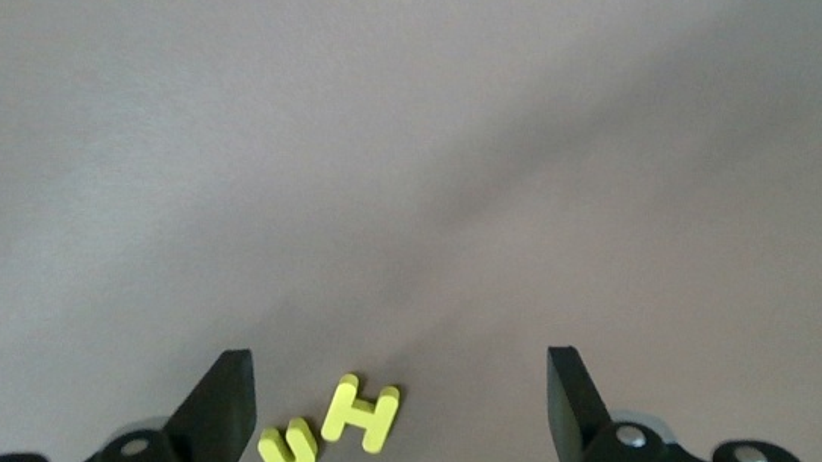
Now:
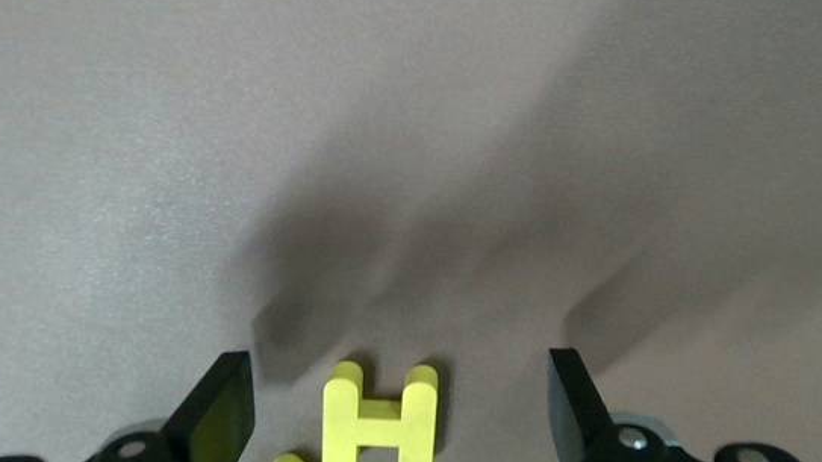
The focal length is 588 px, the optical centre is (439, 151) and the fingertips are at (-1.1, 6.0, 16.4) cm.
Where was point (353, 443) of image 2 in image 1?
[344, 419]
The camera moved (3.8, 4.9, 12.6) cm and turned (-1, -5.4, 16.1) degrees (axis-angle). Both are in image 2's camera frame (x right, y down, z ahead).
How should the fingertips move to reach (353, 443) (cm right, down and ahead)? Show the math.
In image 1: (344, 419)
Lens distortion: small
Corrected for the turn = (344, 419) rotated by (1, 5.4, -16.1) degrees = (475, 414)
Parallax in x = 475 - 353 = 122 px
Pixels from centre = 475 - 439 = 36 px
Depth = (focal length * move right - pixels from centre * move ahead) / parallax = (588 * 3.8 - 36 * 12.6) / 122 = (2234.4 - 453.6) / 122 = 1780.8 / 122 = 14.6 cm
Right of the camera = (x - centre x) * depth / focal length = (353 - 439) * 14.6 / 588 = -2.1 cm
Down from the camera = (y - centre y) * depth / focal length = (443 - 151) * 14.6 / 588 = 7.3 cm
Offset = (right, down, depth) - fingertips = (-2.1, 7.3, 14.6) - (-1.1, 6.0, 16.4) = (-1.0, 1.3, -1.8) cm
Is that point where the fingertips would close? maybe
